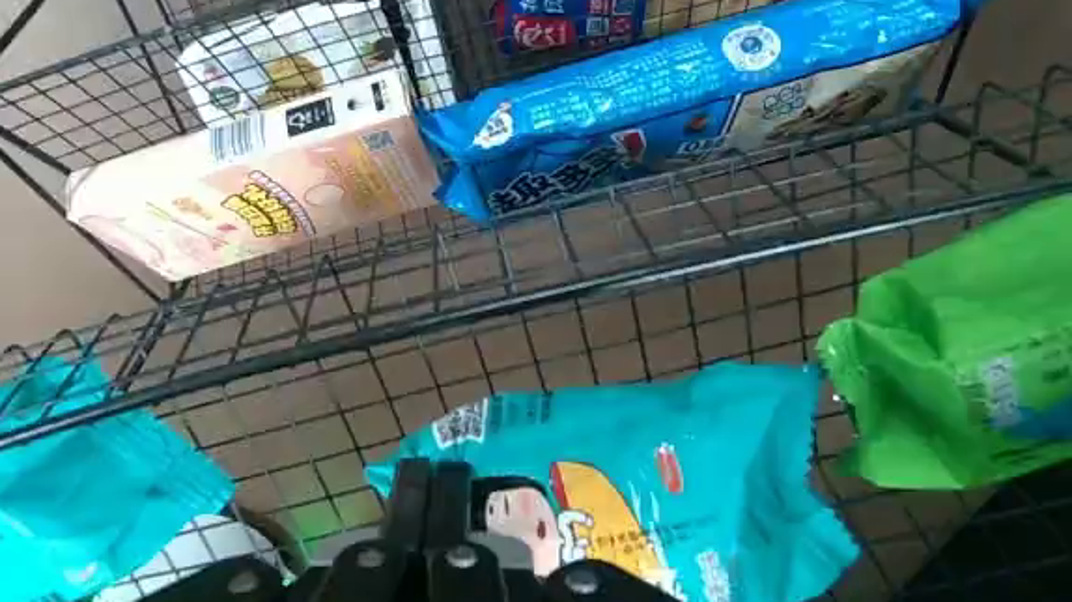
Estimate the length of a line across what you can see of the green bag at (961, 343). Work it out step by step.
Physical size ≈ 4.7 cm
Endpoints: (938, 249), (995, 483)
Size in pixels = √((995 - 938)² + (483 - 249)²) = 241 px
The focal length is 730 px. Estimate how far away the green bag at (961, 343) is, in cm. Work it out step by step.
Distance from the camera = focal length · physical size / size in pixels = 730 · 4.7 / 241 = 14.2 cm
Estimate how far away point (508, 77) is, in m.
0.472
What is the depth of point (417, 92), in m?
0.435
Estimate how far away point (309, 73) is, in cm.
42.4
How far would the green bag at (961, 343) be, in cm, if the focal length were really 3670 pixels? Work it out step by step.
Distance from the camera = focal length · physical size / size in pixels = 3670 · 4.7 / 241 = 71.6 cm
